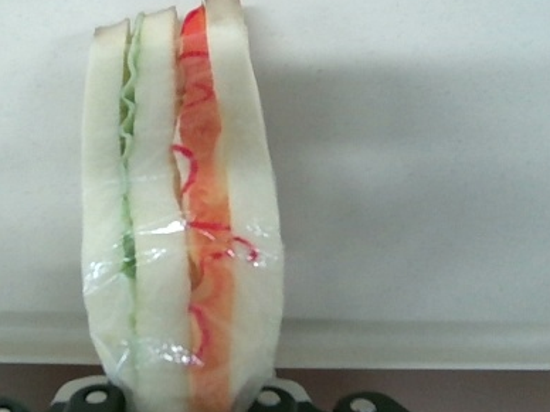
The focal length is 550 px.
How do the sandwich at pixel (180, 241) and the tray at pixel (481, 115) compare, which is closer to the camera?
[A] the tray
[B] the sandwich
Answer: [B]
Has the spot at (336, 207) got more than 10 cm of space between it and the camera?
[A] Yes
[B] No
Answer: [A]
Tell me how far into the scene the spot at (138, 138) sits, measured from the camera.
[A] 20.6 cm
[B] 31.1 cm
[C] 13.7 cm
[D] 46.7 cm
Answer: [C]
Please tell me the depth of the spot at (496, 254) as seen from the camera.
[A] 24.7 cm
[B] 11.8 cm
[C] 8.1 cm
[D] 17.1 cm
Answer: [A]
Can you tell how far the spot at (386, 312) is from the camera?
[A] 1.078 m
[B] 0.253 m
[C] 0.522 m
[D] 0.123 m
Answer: [B]
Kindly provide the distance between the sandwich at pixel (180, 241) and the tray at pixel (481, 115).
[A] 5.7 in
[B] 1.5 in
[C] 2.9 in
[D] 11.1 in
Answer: [A]
